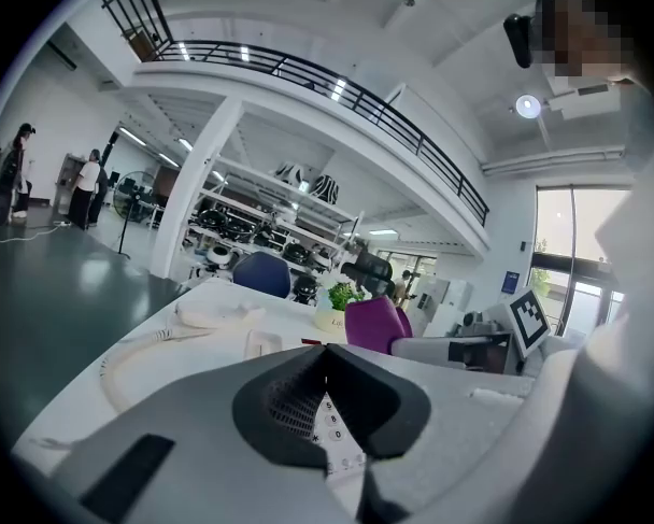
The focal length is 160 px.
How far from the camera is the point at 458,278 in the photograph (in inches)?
128.79

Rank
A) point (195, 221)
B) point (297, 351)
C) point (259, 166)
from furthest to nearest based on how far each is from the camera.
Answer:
point (259, 166), point (195, 221), point (297, 351)

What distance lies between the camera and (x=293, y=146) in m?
2.54

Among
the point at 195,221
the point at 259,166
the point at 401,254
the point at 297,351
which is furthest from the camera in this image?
the point at 401,254

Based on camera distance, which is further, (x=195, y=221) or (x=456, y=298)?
(x=456, y=298)

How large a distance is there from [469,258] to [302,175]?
405.4 cm

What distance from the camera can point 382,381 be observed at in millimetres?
65

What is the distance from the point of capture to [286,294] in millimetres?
1170

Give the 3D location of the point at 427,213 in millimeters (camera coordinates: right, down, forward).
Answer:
(1830, -882, 2626)

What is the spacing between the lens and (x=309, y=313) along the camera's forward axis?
0.59m

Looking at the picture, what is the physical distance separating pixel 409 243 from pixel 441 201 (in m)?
2.51

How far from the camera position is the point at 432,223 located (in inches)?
122.21

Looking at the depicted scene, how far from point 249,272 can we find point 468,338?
1188 millimetres

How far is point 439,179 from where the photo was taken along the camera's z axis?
6.785ft

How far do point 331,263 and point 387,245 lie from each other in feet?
10.15

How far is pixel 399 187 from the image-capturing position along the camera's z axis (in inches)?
84.41

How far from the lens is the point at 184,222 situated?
4.782 ft

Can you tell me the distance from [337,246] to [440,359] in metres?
1.90

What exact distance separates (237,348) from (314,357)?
0.865ft

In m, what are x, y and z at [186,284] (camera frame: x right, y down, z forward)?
(-1.805, 0.292, 1.698)

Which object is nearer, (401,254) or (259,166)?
(259,166)

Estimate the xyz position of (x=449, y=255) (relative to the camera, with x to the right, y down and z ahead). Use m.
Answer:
(3.197, -0.169, 3.685)
